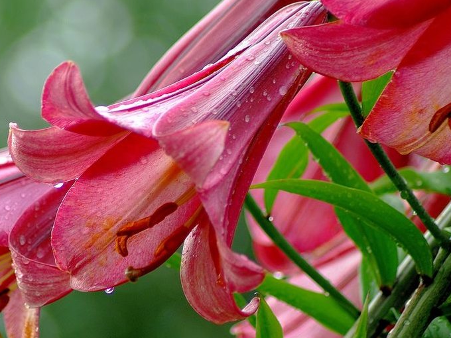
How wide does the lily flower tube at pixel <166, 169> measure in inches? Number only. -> 3.9
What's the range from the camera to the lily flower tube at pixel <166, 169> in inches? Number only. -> 18.9
